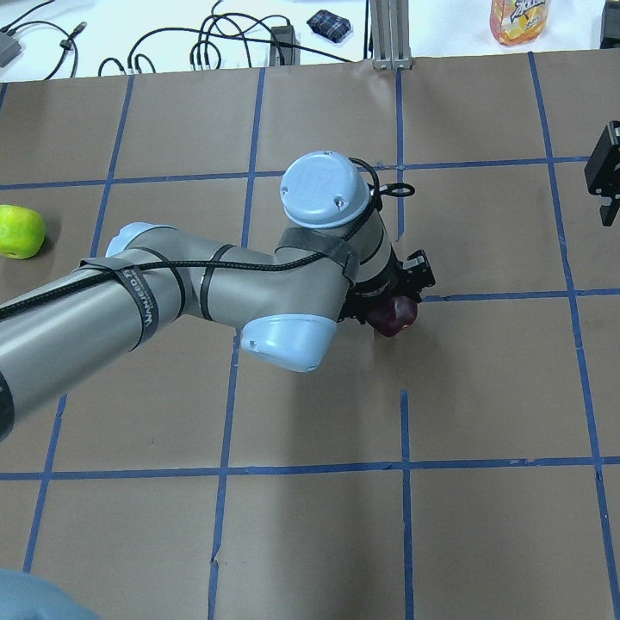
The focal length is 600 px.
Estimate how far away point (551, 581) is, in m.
0.719
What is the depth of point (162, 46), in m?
1.234
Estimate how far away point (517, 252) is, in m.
0.906
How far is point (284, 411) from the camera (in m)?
0.828
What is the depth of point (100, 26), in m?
1.275
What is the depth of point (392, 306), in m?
0.796
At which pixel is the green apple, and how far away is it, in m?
(17, 232), 0.900 m
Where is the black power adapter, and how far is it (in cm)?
(285, 47), 117.7 cm
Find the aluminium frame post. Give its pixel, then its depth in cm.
(389, 19), 97.3 cm
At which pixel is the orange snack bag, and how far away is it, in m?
(511, 21), 1.140 m
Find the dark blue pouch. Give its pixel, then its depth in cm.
(331, 27), 120.6 cm
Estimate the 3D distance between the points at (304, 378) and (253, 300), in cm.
32.8
